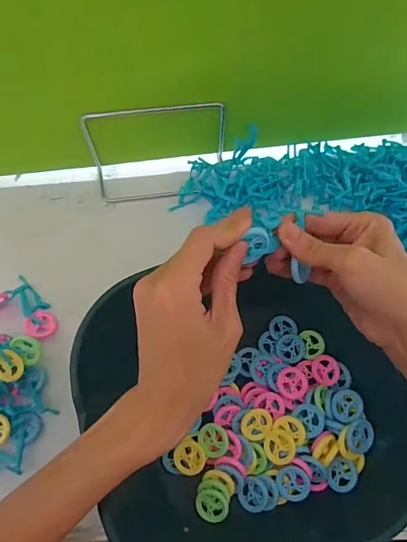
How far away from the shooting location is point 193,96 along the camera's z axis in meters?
0.491

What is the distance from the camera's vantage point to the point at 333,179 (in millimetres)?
460

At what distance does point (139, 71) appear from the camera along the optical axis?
47.1 centimetres

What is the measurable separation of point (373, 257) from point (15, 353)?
0.315 m

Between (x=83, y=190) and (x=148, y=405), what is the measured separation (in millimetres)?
318

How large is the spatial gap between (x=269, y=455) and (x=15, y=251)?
0.338 m

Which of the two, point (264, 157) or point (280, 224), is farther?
point (264, 157)

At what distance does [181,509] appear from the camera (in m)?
0.329

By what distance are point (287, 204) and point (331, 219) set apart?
18.9 cm

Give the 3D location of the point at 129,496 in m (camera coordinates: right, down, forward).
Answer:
(-0.063, 0.193, 0.324)

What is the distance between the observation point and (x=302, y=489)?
0.322 m

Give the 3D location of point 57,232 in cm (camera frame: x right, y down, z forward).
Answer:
(-16.3, -4.1, 45.5)

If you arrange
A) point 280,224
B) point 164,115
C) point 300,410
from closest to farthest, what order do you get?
point 280,224 → point 300,410 → point 164,115

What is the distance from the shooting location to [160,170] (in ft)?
1.620

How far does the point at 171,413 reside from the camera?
0.233 m

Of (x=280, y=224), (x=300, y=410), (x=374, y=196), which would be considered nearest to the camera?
(x=280, y=224)

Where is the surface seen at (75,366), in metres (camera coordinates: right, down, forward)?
(-0.098, 0.074, 0.302)

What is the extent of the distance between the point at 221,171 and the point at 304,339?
211 millimetres

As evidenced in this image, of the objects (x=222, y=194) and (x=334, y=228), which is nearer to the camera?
(x=334, y=228)

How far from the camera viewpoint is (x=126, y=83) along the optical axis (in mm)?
469

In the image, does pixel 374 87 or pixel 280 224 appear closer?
pixel 280 224

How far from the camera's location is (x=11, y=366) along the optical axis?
1.173 feet

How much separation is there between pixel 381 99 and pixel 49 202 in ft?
1.278
